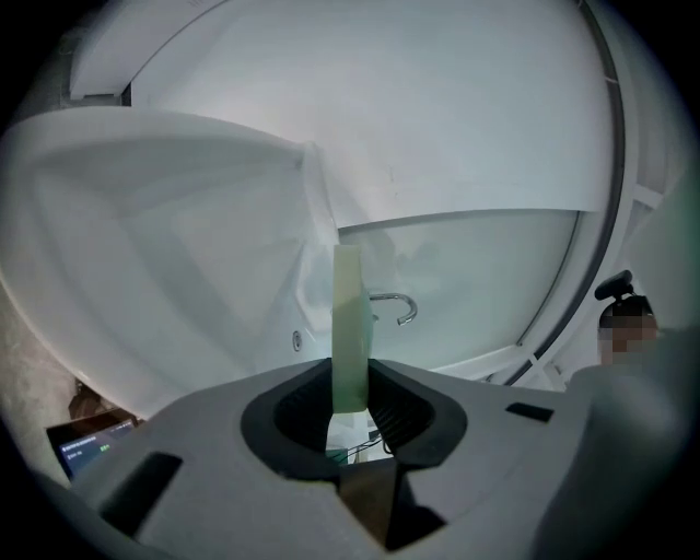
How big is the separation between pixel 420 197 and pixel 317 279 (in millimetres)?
385

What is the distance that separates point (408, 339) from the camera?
1103mm

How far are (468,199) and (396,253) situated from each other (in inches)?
13.88

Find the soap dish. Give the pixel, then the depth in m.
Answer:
(348, 325), 0.106 m

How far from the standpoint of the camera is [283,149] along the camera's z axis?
24.0 centimetres

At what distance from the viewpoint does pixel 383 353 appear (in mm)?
1204

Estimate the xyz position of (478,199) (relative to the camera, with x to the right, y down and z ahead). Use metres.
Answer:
(0.410, -0.254, 0.423)

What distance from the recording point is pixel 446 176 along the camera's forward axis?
0.396 meters

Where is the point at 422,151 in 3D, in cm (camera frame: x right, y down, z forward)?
(19.6, -34.7, 36.4)

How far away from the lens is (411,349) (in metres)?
1.190

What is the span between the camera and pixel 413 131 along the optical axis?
0.336 m

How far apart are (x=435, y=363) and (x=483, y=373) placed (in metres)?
0.593

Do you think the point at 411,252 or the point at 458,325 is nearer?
the point at 411,252

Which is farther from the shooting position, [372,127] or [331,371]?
[372,127]

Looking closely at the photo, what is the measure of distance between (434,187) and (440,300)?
666mm

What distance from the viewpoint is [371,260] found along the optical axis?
0.723 metres

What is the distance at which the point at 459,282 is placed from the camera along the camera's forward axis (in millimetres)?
810

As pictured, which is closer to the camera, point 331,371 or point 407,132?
point 331,371
